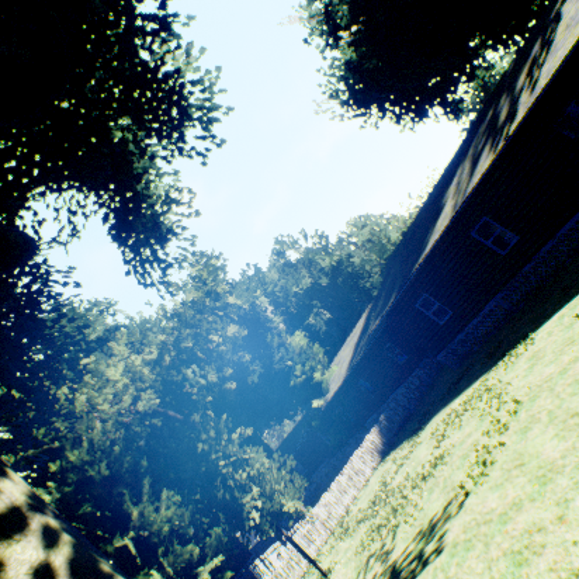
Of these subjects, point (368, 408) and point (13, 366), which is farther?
point (368, 408)

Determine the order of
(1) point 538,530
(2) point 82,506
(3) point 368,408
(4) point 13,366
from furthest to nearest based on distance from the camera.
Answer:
(3) point 368,408 > (2) point 82,506 > (4) point 13,366 > (1) point 538,530

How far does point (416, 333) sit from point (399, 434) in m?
5.53

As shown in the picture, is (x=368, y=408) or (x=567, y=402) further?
(x=368, y=408)

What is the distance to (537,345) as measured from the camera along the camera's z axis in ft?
44.1

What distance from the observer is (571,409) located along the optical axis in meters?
8.29

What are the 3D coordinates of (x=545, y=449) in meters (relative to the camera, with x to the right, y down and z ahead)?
(4.38, 2.76, 8.00)

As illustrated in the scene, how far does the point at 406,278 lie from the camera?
70.3ft

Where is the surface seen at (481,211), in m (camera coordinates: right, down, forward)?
(7.77, -3.14, 19.02)

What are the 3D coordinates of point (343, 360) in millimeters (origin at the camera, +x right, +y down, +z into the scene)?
(4449, 6061, 38181)

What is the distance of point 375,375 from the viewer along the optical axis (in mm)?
33883

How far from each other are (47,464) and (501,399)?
3133cm

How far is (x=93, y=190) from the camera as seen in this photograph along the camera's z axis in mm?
22215

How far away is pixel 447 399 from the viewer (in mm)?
19643

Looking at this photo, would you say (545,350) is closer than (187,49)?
Yes

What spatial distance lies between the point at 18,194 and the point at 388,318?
61.6 feet

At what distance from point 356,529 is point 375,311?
11933mm

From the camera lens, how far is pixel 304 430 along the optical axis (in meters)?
42.6

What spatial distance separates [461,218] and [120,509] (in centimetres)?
2829

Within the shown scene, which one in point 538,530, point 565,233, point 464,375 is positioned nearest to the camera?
point 538,530

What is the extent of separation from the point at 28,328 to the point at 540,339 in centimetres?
1529

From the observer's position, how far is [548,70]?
1475 cm

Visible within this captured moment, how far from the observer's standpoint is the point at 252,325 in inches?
1594
